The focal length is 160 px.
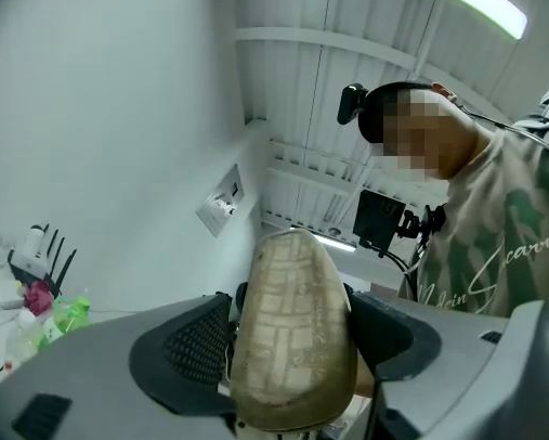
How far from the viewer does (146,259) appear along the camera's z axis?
3.028 feet

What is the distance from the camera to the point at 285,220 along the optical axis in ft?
12.11

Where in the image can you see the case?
(290, 332)

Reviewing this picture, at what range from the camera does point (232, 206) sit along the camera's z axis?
1712mm

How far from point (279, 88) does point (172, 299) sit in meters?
2.23

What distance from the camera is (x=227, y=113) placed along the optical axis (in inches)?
54.16

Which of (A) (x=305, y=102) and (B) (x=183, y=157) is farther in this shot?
(A) (x=305, y=102)

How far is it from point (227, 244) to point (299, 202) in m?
1.51

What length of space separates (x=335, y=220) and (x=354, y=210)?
50.4 centimetres

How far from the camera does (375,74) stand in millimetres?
918

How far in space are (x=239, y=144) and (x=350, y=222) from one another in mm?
2250

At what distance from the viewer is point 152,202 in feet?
3.35

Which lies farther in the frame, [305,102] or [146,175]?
[305,102]

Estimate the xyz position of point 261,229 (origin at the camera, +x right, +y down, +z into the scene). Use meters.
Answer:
(-0.330, 0.233, 4.128)

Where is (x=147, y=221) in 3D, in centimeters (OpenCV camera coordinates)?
(-90.5, 1.6, 103.2)

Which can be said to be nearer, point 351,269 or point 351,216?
point 351,216

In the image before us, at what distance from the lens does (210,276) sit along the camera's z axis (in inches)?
69.56

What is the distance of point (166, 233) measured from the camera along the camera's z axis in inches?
40.93
